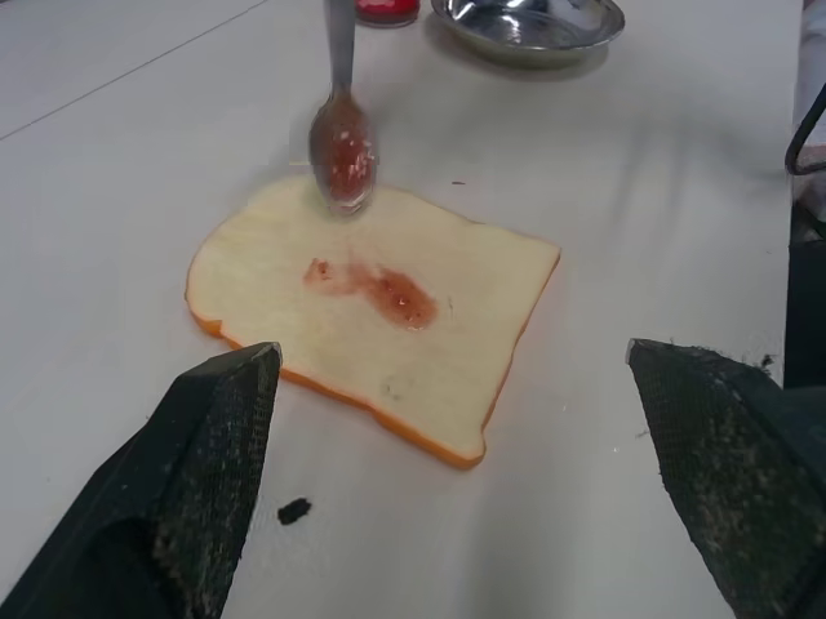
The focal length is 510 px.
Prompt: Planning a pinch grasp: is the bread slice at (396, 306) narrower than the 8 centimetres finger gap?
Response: no

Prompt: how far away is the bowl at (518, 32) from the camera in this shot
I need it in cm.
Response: 37.6

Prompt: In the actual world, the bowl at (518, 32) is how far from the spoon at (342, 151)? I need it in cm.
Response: 24.6

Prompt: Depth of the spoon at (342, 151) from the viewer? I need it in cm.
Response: 20.7

